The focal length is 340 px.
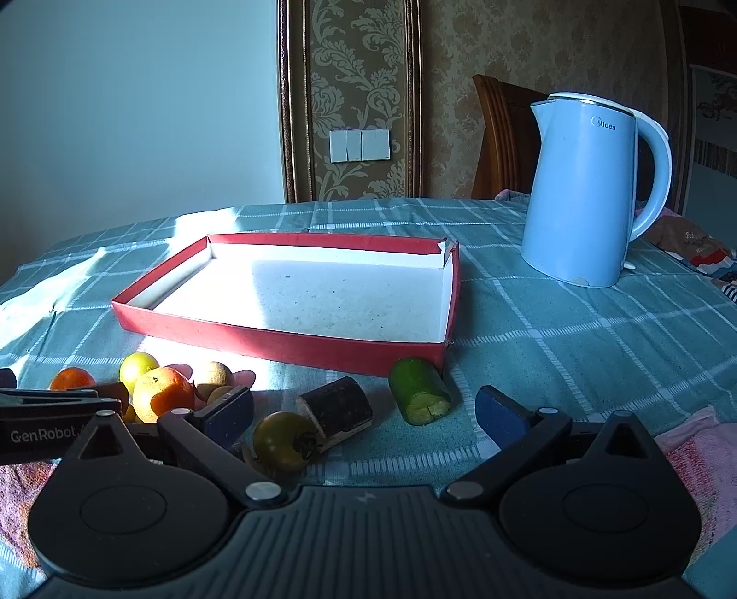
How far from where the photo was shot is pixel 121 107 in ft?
2.11

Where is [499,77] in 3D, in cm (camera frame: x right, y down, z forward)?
(48.3, -82.6, 96.8)

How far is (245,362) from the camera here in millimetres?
260

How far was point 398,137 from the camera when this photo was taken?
35.87 inches

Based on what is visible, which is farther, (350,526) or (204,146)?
(204,146)

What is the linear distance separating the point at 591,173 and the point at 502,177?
743 millimetres

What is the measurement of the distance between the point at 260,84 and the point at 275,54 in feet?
0.31

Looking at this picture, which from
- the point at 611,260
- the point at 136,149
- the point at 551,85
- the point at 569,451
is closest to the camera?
the point at 569,451

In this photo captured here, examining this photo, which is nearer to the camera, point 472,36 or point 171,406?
point 171,406

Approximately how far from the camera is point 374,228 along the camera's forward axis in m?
0.53

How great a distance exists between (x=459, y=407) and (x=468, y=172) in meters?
1.07

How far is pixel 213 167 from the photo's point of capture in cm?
82.5

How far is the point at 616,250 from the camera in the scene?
0.34 m

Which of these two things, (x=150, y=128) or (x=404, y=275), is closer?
(x=404, y=275)

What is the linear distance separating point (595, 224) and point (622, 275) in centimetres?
11.9

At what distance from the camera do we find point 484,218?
1.942ft

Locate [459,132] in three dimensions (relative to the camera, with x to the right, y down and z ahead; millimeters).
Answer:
(314, -586, 1019)

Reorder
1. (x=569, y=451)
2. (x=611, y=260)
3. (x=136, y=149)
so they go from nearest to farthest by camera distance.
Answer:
(x=569, y=451) < (x=611, y=260) < (x=136, y=149)

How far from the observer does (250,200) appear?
89.7 cm

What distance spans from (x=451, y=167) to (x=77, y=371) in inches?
44.92

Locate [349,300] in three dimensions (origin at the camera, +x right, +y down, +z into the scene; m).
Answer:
(-0.015, -0.006, 0.336)

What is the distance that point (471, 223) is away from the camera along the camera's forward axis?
0.56 m

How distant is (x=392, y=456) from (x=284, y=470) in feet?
0.20
